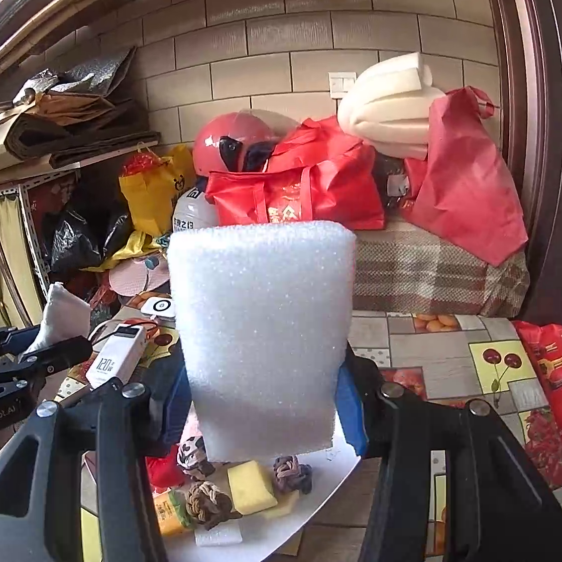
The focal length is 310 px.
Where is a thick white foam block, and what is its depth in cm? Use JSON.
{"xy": [262, 297], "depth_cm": 7.8}
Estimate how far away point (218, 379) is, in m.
0.084
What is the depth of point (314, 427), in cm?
9.7
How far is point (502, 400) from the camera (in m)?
0.333
